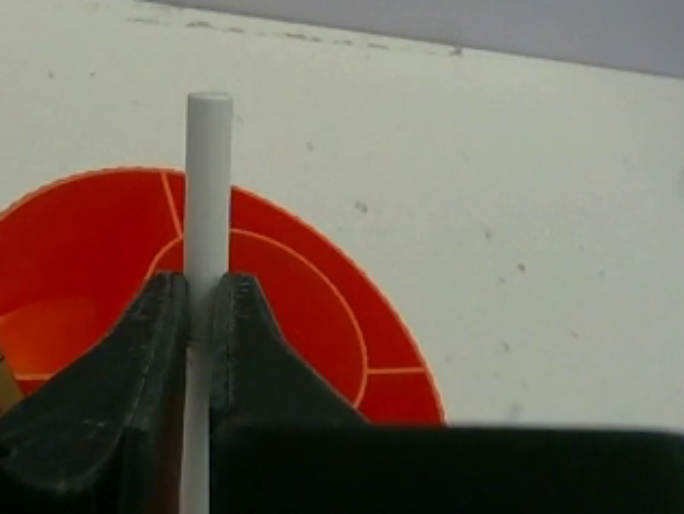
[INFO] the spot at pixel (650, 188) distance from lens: 67.1cm
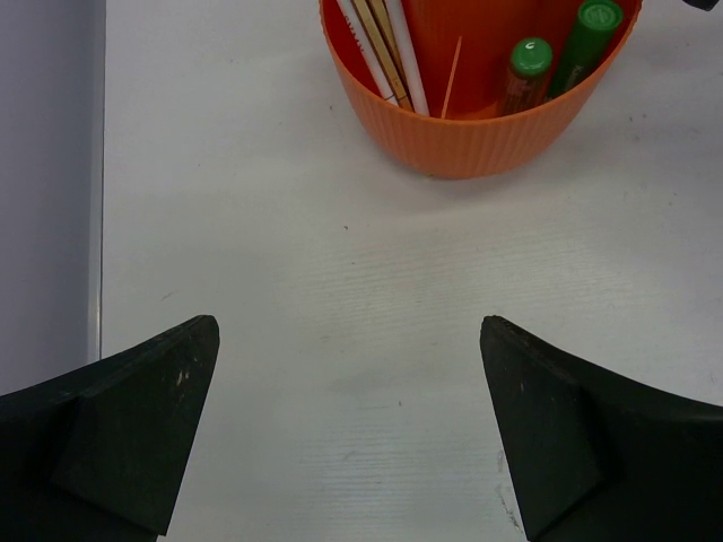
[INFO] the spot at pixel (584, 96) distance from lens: 20.3cm
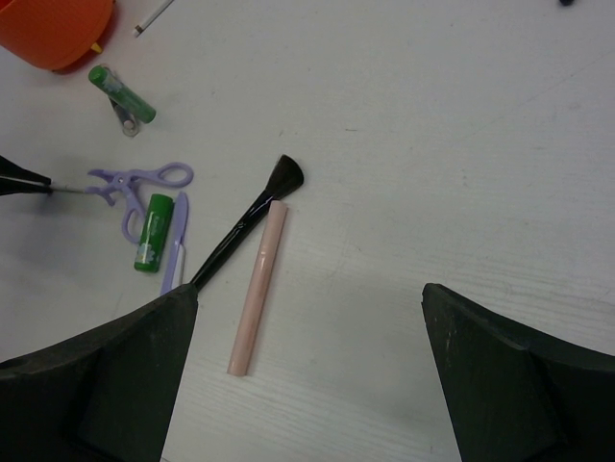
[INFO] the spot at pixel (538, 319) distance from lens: 20.9cm
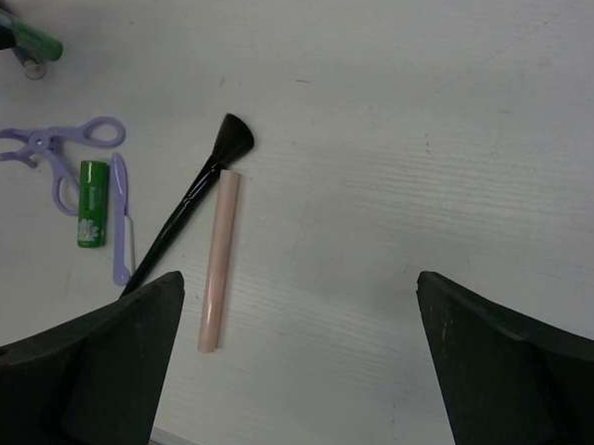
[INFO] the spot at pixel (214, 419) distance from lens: 28.1cm
